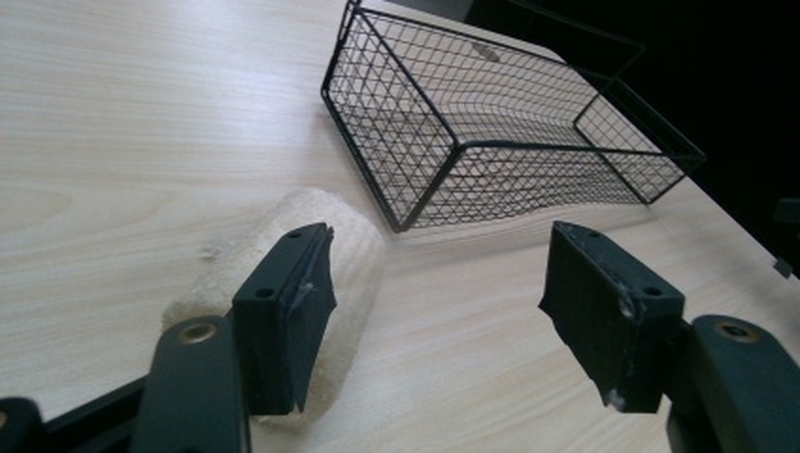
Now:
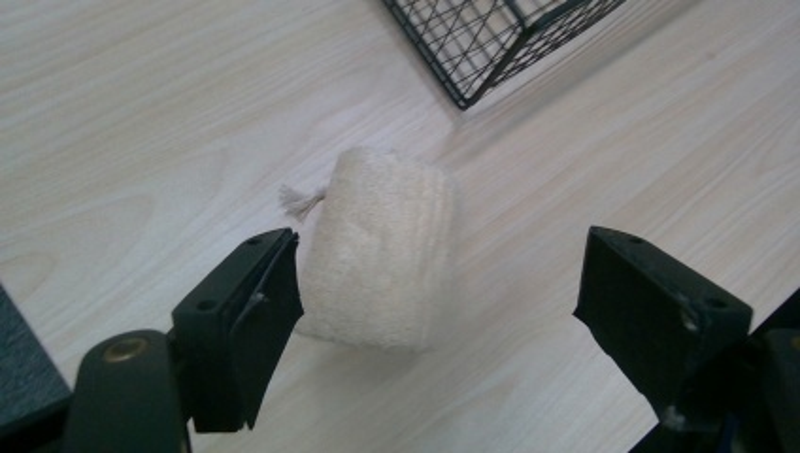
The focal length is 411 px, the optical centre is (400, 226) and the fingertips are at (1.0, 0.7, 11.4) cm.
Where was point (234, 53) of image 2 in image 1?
[217, 140]
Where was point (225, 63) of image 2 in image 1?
[206, 142]
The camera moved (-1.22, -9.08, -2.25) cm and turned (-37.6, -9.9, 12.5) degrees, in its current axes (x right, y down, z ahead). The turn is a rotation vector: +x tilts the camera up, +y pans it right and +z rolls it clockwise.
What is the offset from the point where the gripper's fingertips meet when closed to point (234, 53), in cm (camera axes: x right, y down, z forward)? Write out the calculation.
Same point in image 1: (217, 140)
Lens distortion: small
Without the rotation = (217, 140) rotated by (37.6, 9.9, -12.5) degrees = (187, -162)
Disparity in y = -162 - 53 = -215 px
Pixels from centre = -162 - 226 = -388 px
Depth = (focal length × move down - pixels from centre × move ahead) / disparity = (411 × (-9.08) - (-388) × (-2.25)) / (-215) = (-3731.88 - 873) / (-215) = -4604.88 / (-215) = 21.4 cm
Right of the camera = (x - centre x) × depth / focal length = (234 - 400) × 21.4 / 411 = -8.6 cm
Down from the camera = (y - centre y) × depth / focal length = (53 - 226) × 21.4 / 411 = -9.0 cm
From the fingertips = (right, down, depth) - fingertips = (-8.6, -9.0, 21.4) - (1.0, 0.7, 11.4) = (-9.6, -9.7, 10.0) cm
Between the fingers? no
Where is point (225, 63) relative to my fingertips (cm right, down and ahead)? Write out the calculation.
Same point in image 1: (206, 142)
Lens distortion: small
Without the rotation = (206, 142) rotated by (37.6, 9.9, -12.5) degrees = (177, -154)
Disparity in y = -154 - 63 = -217 px
Pixels from centre = -154 - 226 = -380 px
Depth = (focal length × move down - pixels from centre × move ahead) / disparity = (411 × (-9.08) - (-380) × (-2.25)) / (-217) = (-3731.88 - 855) / (-217) = -4586.88 / (-217) = 21.1 cm
Right of the camera ≈ -9.1 cm
Down from the camera ≈ -8.5 cm
From the fingertips = (right, down, depth) - fingertips = (-9.1, -8.5, 21.1) - (1.0, 0.7, 11.4) = (-10.1, -9.2, 9.7) cm
Between the fingers? no
